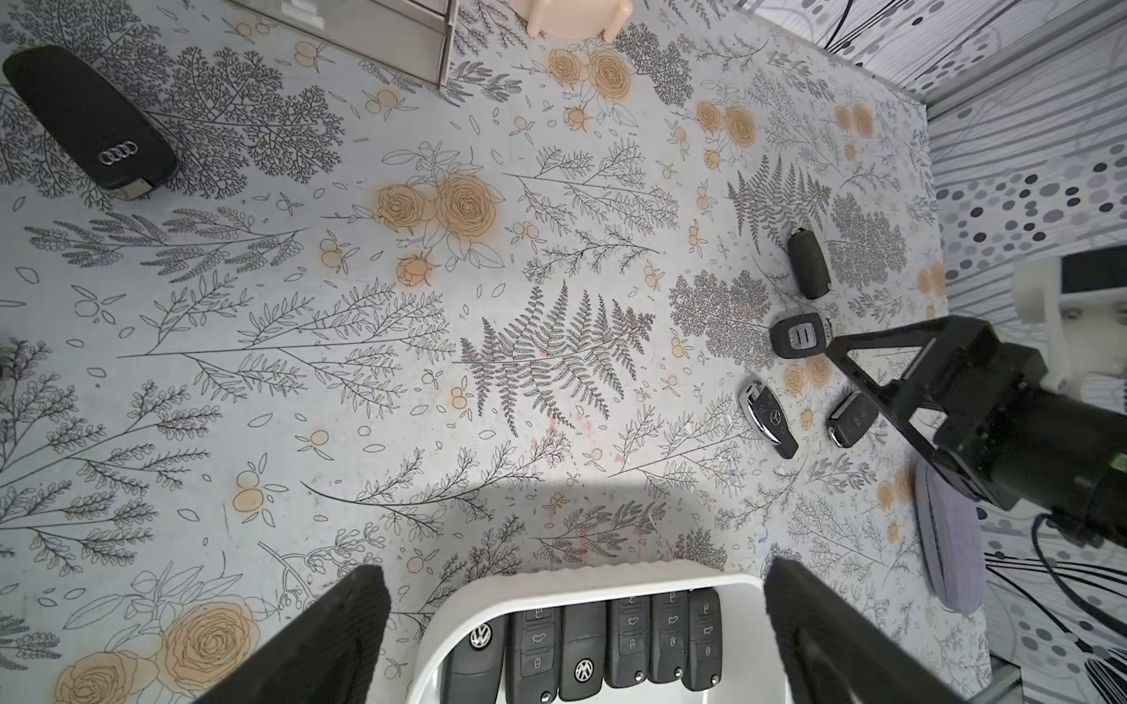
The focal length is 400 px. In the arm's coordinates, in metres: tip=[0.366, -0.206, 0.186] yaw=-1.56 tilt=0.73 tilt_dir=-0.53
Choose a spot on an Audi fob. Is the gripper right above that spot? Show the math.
Audi fob: at (534, 626)
Where the gripper would land: (455, 475)
Error right in the picture ≈ 0.047 m
Error up in the picture ≈ -0.087 m
Picture right, in the arm's axes = (cos(yaw), sin(yaw)) = (cos(-1.56), sin(-1.56)) = (0.011, -1.000)
Picture up, in the arm's axes = (-sin(yaw), cos(yaw)) = (1.000, 0.011)
Move = error right * picture right + error up * picture up = 0.047 * (0.011, -1.000) + (-0.087) * (1.000, 0.011) = (-0.086, -0.048) m
Target = tip + move = (0.366, -0.206) + (-0.086, -0.048) = (0.280, -0.254) m
Distance to move = sqrt((-0.086)^2 + (-0.048)^2) = 0.098 m
Lined up (within 0.02 m)? 0.098 >= 0.02, so no
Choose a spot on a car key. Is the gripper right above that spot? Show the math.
Car key: at (706, 636)
Where the gripper would land: (455, 475)
Error right in the picture ≈ 0.184 m
Error up in the picture ≈ -0.120 m
Picture right, in the arm's axes = (cos(yaw), sin(yaw)) = (cos(-1.56), sin(-1.56)) = (0.011, -1.000)
Picture up, in the arm's axes = (-sin(yaw), cos(yaw)) = (1.000, 0.011)
Move = error right * picture right + error up * picture up = 0.184 * (0.011, -1.000) + (-0.120) * (1.000, 0.011) = (-0.118, -0.185) m
Target = tip + move = (0.366, -0.206) + (-0.118, -0.185) = (0.248, -0.391) m
Distance to move = sqrt((-0.118)^2 + (-0.185)^2) = 0.219 m
Lined up (within 0.02 m)? 0.219 >= 0.02, so no
